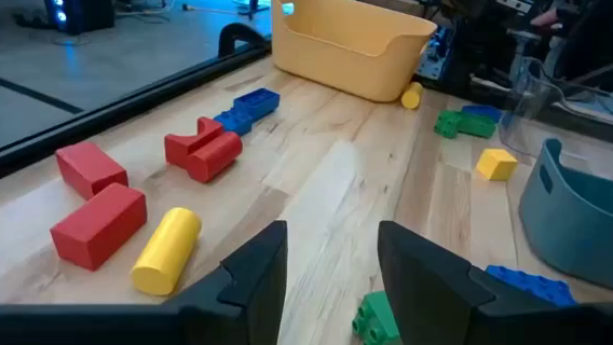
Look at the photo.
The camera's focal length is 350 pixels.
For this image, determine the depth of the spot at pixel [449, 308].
about 6.4 cm
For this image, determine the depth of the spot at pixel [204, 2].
about 440.4 cm
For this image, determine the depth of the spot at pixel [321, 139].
about 45.8 cm
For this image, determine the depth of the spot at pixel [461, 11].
about 49.8 cm
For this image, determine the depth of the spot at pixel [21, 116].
about 191.3 cm
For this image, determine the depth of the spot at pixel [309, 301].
about 25.6 cm
